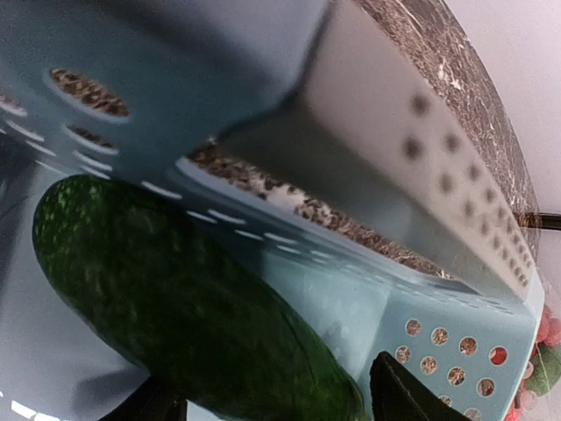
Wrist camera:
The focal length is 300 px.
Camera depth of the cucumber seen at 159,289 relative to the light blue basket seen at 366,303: closer.
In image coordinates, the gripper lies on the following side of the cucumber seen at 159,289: right.
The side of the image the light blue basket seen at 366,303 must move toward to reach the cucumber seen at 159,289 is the left.
